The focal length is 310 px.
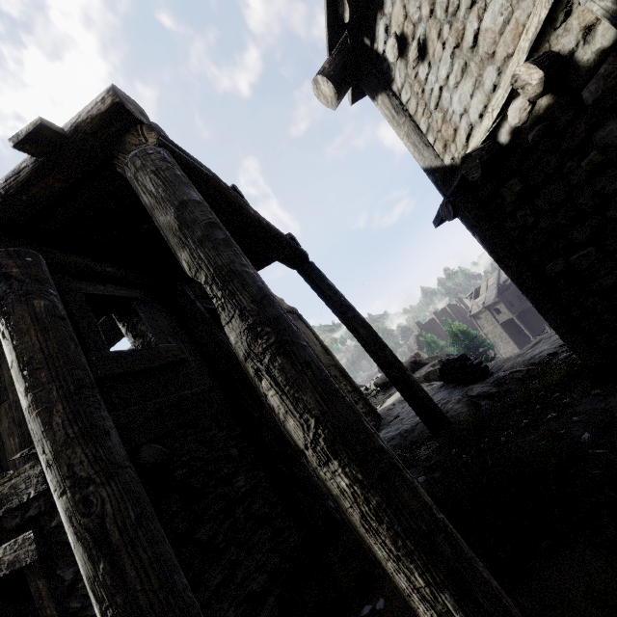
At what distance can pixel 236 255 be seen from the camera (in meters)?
2.24

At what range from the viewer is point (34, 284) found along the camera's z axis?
3.13 meters

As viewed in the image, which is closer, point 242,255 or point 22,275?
point 242,255

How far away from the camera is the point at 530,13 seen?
2.57 meters

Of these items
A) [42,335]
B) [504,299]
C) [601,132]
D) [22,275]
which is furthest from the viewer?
[504,299]

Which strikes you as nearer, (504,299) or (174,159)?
(174,159)

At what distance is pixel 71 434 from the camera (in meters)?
2.52

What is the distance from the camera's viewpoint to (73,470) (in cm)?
241

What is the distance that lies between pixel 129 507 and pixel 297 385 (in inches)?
71.9

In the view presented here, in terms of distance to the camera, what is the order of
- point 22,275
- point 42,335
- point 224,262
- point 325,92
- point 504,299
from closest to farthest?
point 224,262 → point 42,335 → point 22,275 → point 325,92 → point 504,299

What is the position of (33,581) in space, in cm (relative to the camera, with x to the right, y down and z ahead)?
(-222, 221, 249)

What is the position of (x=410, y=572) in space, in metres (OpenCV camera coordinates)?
(0.50, 1.30, 1.52)

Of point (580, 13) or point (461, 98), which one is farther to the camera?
point (461, 98)

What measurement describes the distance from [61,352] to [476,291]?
5245cm

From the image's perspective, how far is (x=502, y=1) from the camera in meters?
2.73

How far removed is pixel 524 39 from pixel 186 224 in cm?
323

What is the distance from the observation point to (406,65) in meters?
4.22

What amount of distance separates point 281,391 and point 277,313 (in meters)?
0.50

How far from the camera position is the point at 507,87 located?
2.97 m

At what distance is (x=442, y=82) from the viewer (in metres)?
3.78

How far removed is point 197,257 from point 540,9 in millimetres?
3287

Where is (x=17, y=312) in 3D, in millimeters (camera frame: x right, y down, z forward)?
(-2746, 41, 2914)

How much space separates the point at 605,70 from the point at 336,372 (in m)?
9.71
